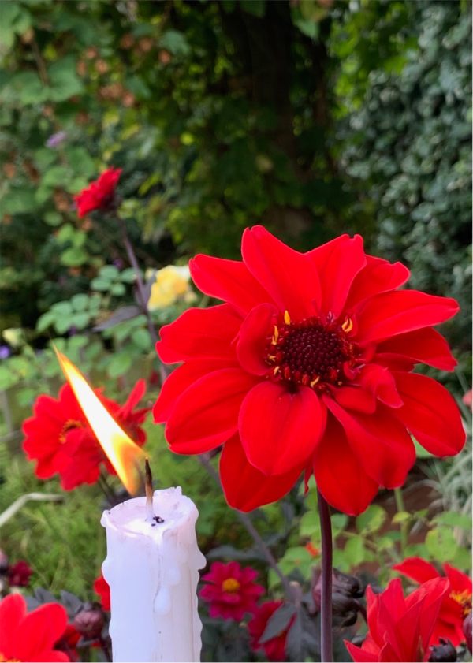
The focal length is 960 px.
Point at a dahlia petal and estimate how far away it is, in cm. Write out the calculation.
Location: (341, 472)
Edge pixels: (327, 418), (357, 514)
Apparent size = √((357 − 327)² + (514 − 418)²) = 101 px
Actual size ≈ 2.7 cm
Depth = focal length × actual size / apparent size = 960 × 2.7 / 101 = 25.7 cm
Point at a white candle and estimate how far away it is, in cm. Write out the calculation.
Location: (153, 579)
Edge pixels: (154, 492), (154, 661)
Apparent size = 661 − 492 = 169 px
Actual size ≈ 4.0 cm
Depth = focal length × actual size / apparent size = 960 × 4.0 / 169 = 22.7 cm
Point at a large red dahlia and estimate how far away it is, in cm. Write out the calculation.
Location: (307, 373)
Edge pixels: (158, 351), (449, 394)
Apparent size = √((449 − 158)² + (394 − 351)²) = 294 px
Actual size ≈ 8.5 cm
Depth = focal length × actual size / apparent size = 960 × 8.5 / 294 = 27.8 cm
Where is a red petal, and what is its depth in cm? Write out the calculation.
Location: (402, 314)
Edge pixels: (358, 323), (456, 303)
Apparent size = √((456 − 358)² + (323 − 303)²) = 100 px
Actual size ≈ 3.0 cm
Depth = focal length × actual size / apparent size = 960 × 3.0 / 100 = 28.8 cm
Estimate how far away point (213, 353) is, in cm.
28.2
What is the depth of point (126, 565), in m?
0.229
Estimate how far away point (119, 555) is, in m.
0.229
